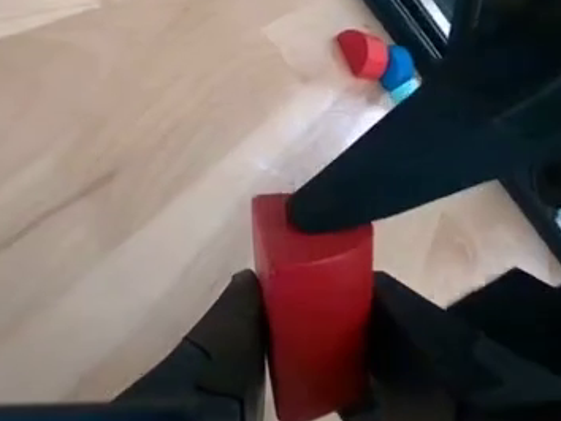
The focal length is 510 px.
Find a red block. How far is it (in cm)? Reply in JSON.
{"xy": [314, 266], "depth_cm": 8.2}
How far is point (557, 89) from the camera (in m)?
0.083
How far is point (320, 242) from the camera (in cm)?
8.7
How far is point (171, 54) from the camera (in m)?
0.264
